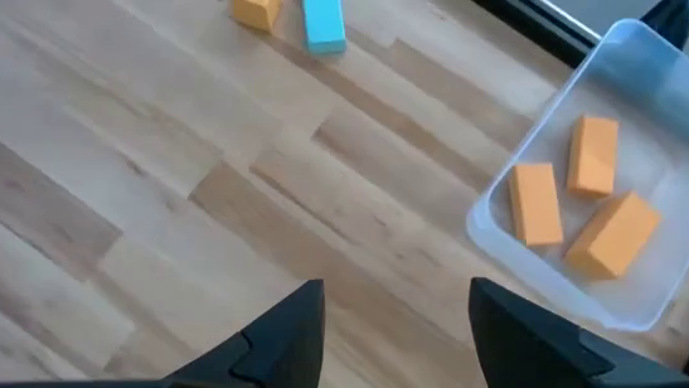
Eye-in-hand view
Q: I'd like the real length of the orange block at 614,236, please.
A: That's around 68 mm.
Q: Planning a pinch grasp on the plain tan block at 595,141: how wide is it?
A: Maybe 34 mm.
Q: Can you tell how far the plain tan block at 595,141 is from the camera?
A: The camera is 316 mm from the plain tan block at 595,141.
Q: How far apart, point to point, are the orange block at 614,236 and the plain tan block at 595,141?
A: Around 78 mm.
